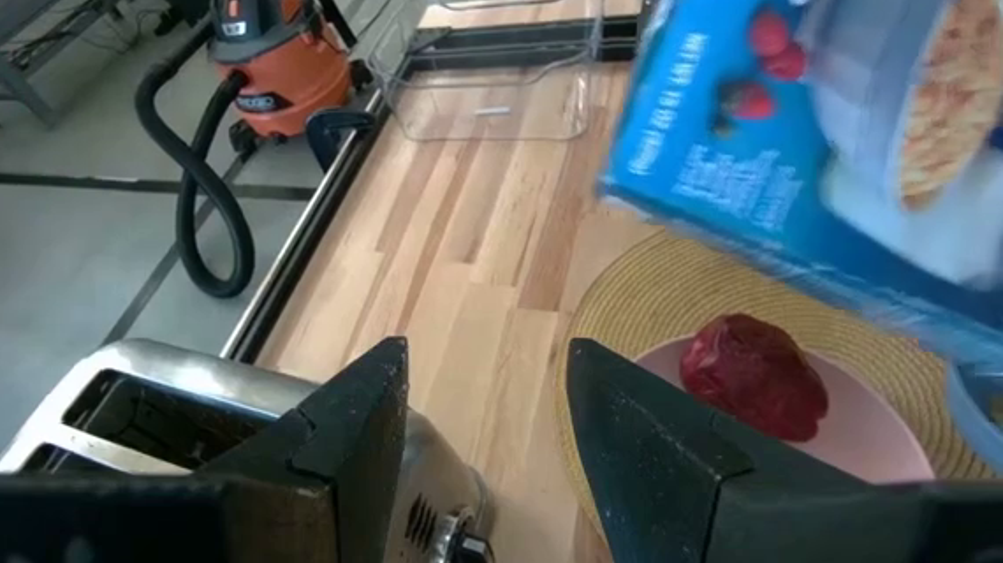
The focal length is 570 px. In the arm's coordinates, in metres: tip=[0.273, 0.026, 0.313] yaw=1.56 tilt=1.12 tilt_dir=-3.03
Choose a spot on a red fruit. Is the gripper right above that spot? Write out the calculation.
Red fruit: at (746, 373)
Spot straight below the gripper: below the picture
Offset right in the picture ≈ 0.117 m
Offset up in the picture ≈ 0.130 m
Picture right, in the arm's axes = (cos(yaw), sin(yaw)) = (cos(1.56), sin(1.56)) = (0.011, 1.000)
Picture up, in the arm's axes = (-sin(yaw), cos(yaw)) = (-1.000, 0.011)
Move = offset right × picture right + offset up × picture up = 0.117 × (0.011, 1.000) + 0.130 × (-1.000, 0.011) = (-0.129, 0.118) m
Target = tip + move = (0.273, 0.026) + (-0.129, 0.118) = (0.144, 0.144) m
Distance to move = √((-0.129)² + 0.118²) = 0.175 m
Lined up (within 0.02 m)? 0.175 ≥ 0.02, so no
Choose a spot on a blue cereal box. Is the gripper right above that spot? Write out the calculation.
Blue cereal box: at (805, 148)
Spot straight below the gripper: below the picture
Offset right in the picture ≈ 0.136 m
Offset up in the picture ≈ 0.157 m
Picture right, in the arm's axes = (cos(yaw), sin(yaw)) = (cos(1.56), sin(1.56)) = (0.011, 1.000)
Picture up, in the arm's axes = (-sin(yaw), cos(yaw)) = (-1.000, 0.011)
Move = offset right × picture right + offset up × picture up = 0.136 × (0.011, 1.000) + 0.157 × (-1.000, 0.011) = (-0.156, 0.138) m
Target = tip + move = (0.273, 0.026) + (-0.156, 0.138) = (0.117, 0.164) m
Distance to move = √((-0.156)² + 0.138²) = 0.208 m
Lined up (within 0.02 m)? 0.208 ≥ 0.02, so no
